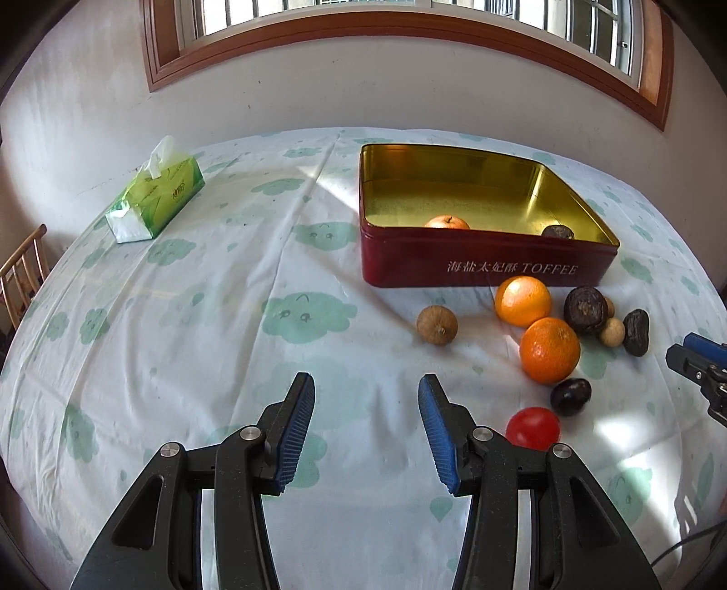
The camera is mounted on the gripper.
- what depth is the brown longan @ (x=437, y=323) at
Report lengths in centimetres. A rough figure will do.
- Maybe 16 cm.
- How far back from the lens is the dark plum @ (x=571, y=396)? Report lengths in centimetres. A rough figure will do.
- About 13 cm.
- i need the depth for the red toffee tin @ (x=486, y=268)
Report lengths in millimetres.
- Its depth is about 190 mm.
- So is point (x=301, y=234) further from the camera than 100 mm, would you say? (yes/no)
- yes
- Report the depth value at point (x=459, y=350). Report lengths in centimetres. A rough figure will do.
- Looks like 17 cm.
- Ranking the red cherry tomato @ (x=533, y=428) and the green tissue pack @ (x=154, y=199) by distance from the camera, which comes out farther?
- The green tissue pack is the farther one.
